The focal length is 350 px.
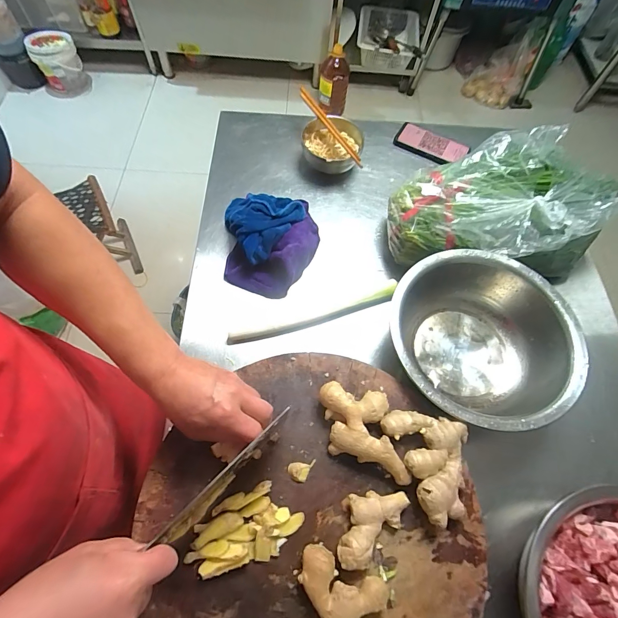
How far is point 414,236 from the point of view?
61.5cm

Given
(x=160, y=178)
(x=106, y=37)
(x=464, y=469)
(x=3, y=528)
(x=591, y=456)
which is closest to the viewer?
(x=3, y=528)

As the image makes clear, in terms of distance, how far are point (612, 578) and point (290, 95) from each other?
2548mm

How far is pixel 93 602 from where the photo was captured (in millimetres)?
265

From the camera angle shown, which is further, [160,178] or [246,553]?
[160,178]

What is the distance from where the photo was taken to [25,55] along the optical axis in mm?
1997

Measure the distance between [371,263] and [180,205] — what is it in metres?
1.497

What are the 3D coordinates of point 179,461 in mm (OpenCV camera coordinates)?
(-170, 200, 461)

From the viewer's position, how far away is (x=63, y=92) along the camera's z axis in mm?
2129

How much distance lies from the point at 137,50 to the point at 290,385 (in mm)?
2525

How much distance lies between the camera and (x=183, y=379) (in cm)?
39.6

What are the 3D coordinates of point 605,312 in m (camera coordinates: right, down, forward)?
(0.564, 0.006, 0.683)

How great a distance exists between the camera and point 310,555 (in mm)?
402

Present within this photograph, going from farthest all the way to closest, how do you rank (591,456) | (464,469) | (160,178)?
1. (160,178)
2. (591,456)
3. (464,469)

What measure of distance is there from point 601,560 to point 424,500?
0.701 ft

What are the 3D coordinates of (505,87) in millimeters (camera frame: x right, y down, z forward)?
(1203, -1358, 2208)

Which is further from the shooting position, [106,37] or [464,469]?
[106,37]

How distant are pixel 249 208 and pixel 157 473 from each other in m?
0.455

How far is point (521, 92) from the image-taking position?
223.4cm

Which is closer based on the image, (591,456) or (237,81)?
(591,456)

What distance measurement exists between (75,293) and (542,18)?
265.0 cm

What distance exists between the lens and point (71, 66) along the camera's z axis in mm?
2062

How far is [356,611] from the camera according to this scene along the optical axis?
0.378 m
